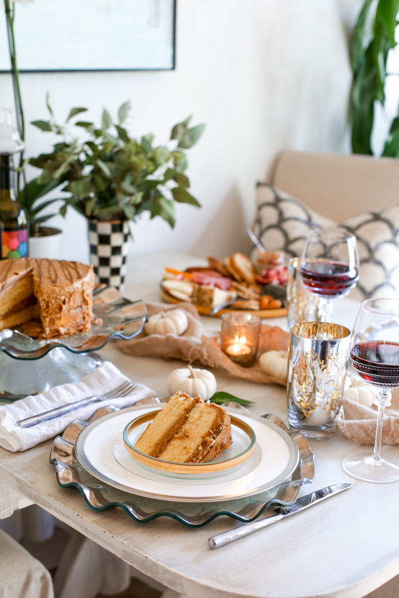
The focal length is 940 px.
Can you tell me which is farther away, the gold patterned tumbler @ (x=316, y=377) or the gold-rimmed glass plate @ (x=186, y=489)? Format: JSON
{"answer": "gold patterned tumbler"}
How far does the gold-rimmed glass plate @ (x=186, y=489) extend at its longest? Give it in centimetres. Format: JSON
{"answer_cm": 26.6}
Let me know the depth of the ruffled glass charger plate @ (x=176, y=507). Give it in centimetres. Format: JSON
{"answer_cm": 111.6}
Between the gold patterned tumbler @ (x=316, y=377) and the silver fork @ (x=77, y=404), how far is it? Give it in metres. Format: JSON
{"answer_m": 0.343}
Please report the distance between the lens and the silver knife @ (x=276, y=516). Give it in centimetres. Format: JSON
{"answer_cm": 111.0}
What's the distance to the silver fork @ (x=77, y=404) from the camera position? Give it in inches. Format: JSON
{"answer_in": 53.3}
